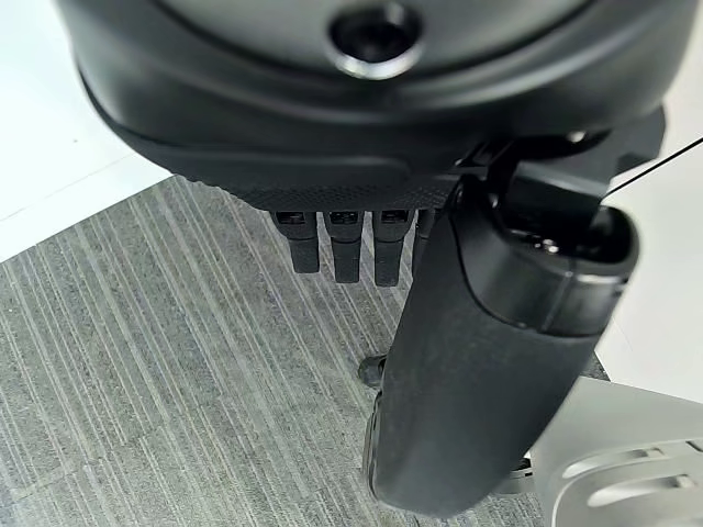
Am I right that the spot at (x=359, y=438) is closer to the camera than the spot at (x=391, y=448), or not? No.
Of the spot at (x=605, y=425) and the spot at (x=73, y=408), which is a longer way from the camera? The spot at (x=73, y=408).
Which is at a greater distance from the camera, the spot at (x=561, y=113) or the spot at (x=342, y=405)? The spot at (x=342, y=405).
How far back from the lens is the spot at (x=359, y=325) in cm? Approximately 57.1 centimeters.
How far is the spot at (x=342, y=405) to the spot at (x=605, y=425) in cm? Approximately 44.2 centimeters.
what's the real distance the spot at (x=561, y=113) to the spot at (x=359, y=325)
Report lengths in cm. Approximately 53.5 centimeters.
